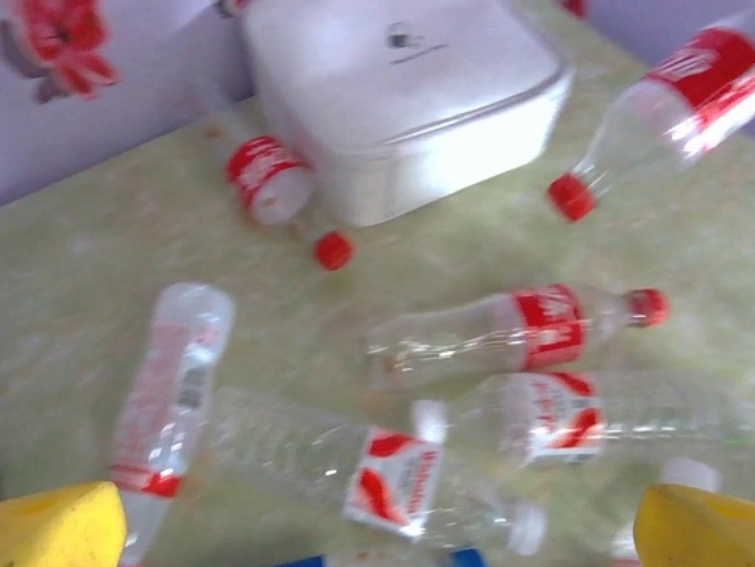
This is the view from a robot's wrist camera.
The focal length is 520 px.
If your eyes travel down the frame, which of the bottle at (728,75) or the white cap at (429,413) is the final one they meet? the white cap
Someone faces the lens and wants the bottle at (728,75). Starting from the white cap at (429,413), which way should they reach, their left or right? left
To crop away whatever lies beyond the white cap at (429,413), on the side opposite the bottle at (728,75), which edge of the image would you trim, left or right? left
